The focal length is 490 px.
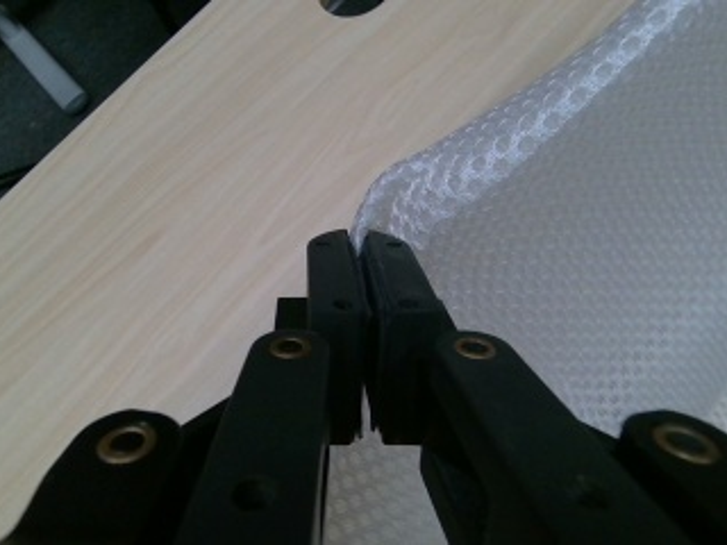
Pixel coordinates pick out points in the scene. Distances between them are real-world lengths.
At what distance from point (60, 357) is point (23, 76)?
1.518 meters

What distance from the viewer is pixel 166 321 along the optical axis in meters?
0.268

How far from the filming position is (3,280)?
292mm

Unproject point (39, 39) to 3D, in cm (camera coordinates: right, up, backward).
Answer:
(-92.3, 66.6, -132.2)

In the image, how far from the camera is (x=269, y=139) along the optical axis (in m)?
0.300

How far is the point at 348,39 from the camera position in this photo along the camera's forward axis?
31.7 centimetres

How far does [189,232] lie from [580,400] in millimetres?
219

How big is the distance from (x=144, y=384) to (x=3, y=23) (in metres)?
1.550

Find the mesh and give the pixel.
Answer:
(612,228)

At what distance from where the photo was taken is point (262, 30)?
1.083 ft

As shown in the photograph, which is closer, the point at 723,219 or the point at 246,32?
the point at 723,219

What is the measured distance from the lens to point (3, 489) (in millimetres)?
248

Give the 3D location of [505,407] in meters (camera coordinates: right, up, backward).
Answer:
(0.017, -0.017, -0.063)

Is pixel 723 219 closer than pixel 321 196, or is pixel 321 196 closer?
pixel 723 219

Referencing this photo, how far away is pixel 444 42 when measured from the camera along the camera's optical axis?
0.307 meters

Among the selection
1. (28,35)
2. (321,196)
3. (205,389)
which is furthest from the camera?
(28,35)

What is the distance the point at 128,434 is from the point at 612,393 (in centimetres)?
19.7

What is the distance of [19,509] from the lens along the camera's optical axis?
0.244 metres
